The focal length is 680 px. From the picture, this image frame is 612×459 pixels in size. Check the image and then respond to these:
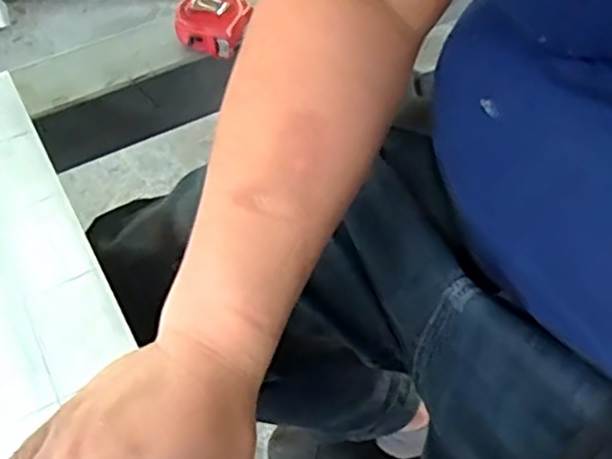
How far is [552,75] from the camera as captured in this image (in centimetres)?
31.1

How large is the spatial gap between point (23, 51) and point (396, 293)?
3.908 feet

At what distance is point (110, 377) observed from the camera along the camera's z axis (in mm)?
340

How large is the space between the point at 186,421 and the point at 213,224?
0.096m

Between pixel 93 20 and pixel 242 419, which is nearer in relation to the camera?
pixel 242 419

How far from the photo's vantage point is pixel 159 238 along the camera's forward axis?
512 mm

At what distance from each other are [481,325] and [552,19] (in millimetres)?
175

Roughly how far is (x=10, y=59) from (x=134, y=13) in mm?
276

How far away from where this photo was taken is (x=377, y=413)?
26.98 inches

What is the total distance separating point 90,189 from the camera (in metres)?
1.081

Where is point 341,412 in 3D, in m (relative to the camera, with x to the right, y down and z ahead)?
(0.032, 0.173, 0.670)

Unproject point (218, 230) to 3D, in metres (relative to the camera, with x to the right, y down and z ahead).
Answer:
(-0.045, 0.000, 0.345)

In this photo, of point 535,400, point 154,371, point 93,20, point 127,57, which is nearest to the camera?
point 154,371

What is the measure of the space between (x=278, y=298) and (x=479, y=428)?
0.145 metres

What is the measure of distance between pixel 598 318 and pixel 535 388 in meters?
0.070

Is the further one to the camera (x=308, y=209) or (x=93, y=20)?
(x=93, y=20)

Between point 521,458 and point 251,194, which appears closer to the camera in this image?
point 251,194

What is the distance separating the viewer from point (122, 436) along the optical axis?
30.7 cm

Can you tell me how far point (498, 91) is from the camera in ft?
1.128

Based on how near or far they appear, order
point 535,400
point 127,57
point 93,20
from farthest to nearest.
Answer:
point 93,20, point 127,57, point 535,400

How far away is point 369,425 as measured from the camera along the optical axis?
693 millimetres

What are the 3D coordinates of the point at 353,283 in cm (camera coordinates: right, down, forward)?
(3.3, 3.8, 49.2)

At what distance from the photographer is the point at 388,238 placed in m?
0.434
